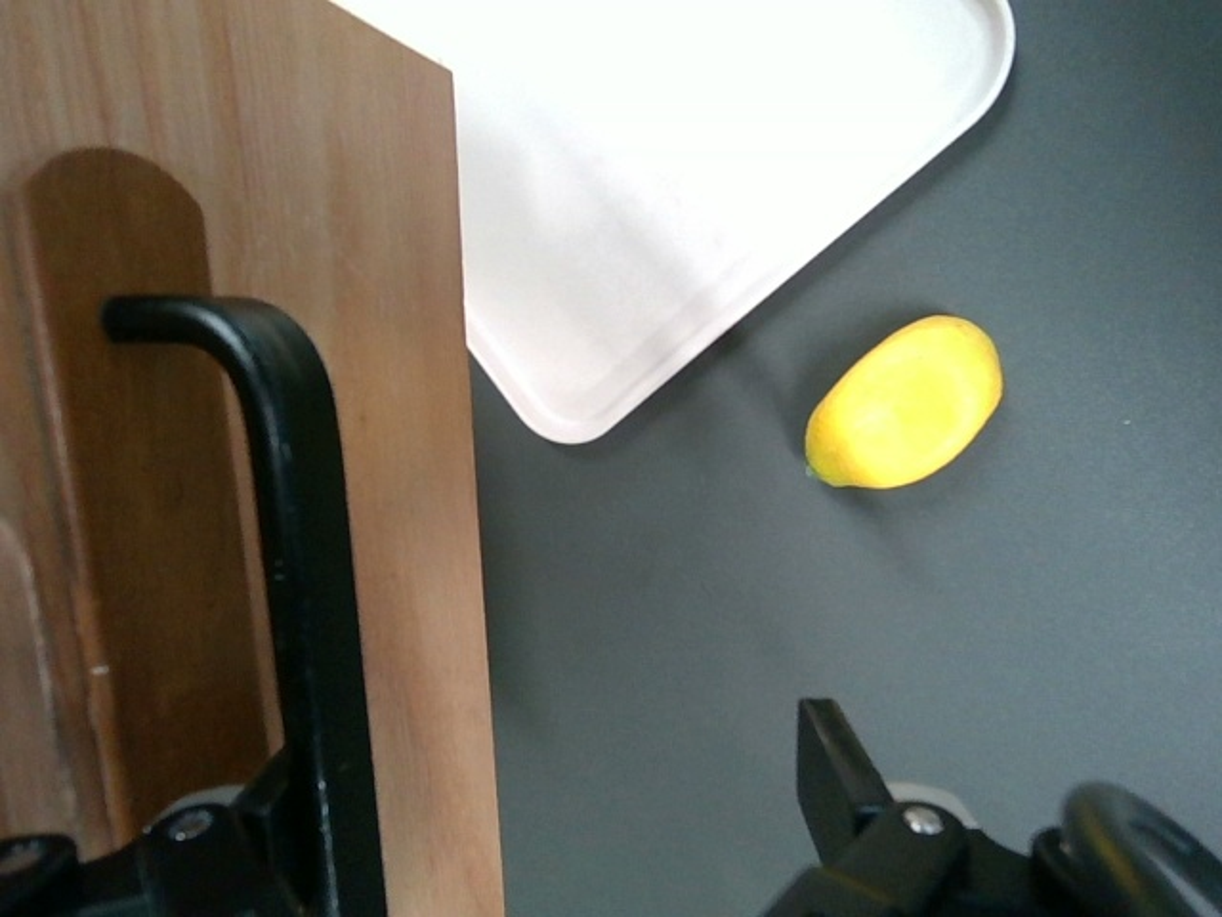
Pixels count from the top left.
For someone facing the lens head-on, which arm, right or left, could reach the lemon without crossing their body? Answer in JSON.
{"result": "left"}
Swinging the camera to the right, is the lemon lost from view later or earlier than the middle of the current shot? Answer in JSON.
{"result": "later"}
